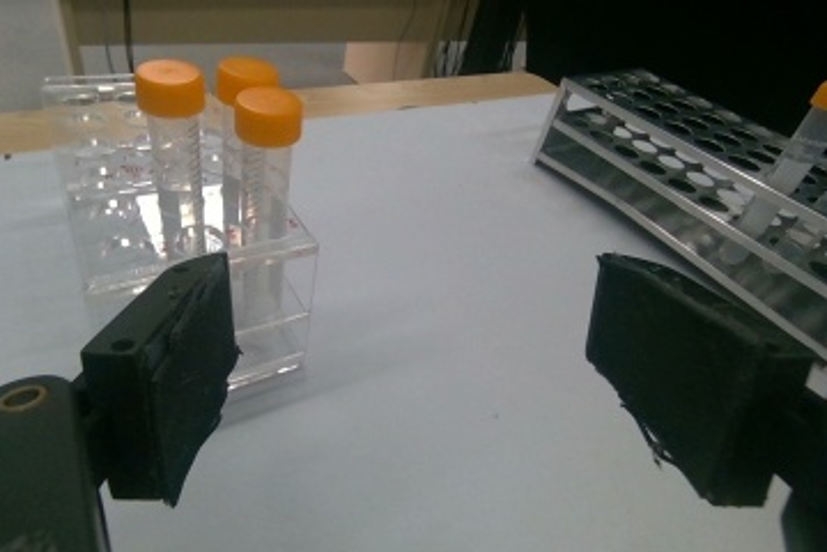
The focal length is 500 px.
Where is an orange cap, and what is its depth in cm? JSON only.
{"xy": [168, 81], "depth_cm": 15.1}
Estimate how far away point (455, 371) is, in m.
0.24
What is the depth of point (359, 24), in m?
1.58
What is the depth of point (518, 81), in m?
0.62
